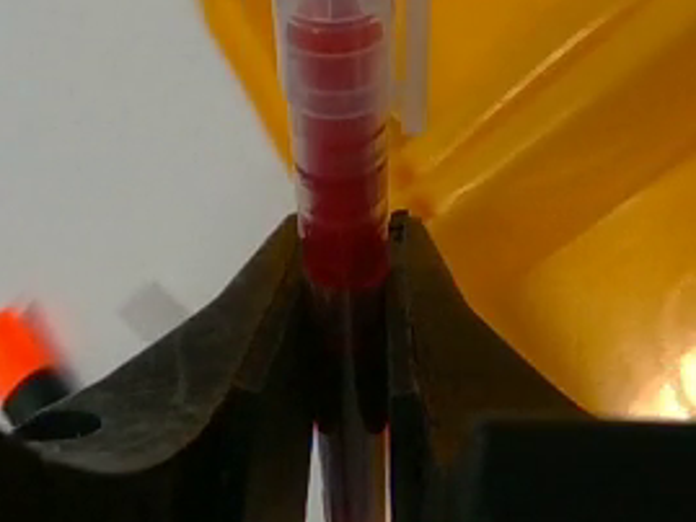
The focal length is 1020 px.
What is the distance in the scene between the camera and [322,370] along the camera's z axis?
0.123m

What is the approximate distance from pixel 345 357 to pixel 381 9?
0.049 m

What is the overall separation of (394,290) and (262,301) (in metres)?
0.015

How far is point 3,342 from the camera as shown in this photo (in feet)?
1.327

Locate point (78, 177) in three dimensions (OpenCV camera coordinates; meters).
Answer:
(-0.105, -0.034, 0.402)

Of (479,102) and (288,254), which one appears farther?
(479,102)

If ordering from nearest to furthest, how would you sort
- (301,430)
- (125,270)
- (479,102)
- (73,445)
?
1. (73,445)
2. (301,430)
3. (479,102)
4. (125,270)

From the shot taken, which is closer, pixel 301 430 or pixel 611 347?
pixel 301 430

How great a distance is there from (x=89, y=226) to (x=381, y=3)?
32.9 cm

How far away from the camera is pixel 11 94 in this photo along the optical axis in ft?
1.401

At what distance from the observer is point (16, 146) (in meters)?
0.424

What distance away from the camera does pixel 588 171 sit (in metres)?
0.235

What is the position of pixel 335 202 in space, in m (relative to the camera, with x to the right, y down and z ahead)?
(-0.001, -0.006, 0.102)

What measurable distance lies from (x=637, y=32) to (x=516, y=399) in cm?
13.0

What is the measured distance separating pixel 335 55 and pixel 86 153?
0.330 meters

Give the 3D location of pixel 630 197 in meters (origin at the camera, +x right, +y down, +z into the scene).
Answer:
(0.076, -0.017, 0.270)

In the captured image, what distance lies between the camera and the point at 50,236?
410mm

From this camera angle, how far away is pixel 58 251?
0.407m

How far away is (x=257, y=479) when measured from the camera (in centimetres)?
8.9

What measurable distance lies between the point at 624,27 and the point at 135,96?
23.4 cm

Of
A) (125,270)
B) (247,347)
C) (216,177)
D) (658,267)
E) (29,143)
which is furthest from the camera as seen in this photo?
(29,143)

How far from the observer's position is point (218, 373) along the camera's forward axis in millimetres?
91

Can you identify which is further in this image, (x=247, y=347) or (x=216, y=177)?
(x=216, y=177)
